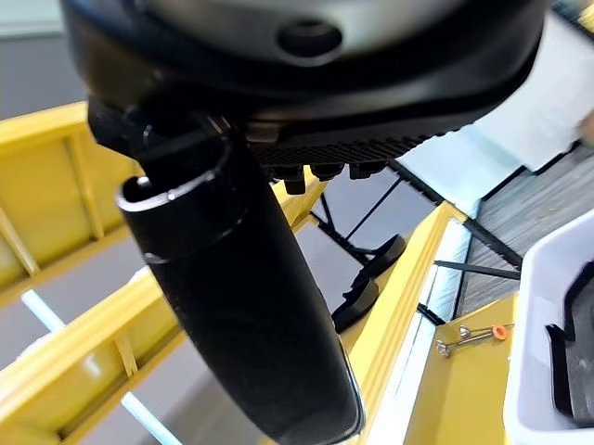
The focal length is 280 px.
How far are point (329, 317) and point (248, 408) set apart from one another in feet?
0.105

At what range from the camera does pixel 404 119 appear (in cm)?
6.0

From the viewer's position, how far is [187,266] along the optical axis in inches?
2.45

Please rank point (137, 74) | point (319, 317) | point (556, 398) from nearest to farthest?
point (137, 74)
point (319, 317)
point (556, 398)

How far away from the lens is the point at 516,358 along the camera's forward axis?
0.417 meters

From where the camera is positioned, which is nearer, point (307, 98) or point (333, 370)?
point (307, 98)

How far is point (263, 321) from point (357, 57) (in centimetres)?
5.9

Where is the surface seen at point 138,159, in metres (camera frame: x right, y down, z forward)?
(-0.031, -0.014, 0.055)

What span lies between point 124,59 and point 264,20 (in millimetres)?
24

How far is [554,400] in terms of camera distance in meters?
0.372

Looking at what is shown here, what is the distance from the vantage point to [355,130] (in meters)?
0.063

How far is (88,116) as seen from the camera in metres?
0.060

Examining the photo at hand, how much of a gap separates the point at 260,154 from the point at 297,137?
1.2 cm

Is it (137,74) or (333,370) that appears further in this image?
(333,370)

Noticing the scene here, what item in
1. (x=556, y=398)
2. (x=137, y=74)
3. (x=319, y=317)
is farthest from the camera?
(x=556, y=398)

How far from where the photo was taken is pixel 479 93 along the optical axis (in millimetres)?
56

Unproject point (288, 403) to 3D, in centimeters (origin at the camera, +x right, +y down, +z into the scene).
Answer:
(-0.2, 4.6, 7.5)

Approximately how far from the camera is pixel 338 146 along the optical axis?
0.231 ft

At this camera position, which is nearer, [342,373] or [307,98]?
[307,98]

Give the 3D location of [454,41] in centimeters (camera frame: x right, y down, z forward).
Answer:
(2.6, -3.2, 4.6)

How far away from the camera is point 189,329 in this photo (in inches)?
2.69

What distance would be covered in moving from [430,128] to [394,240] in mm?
907
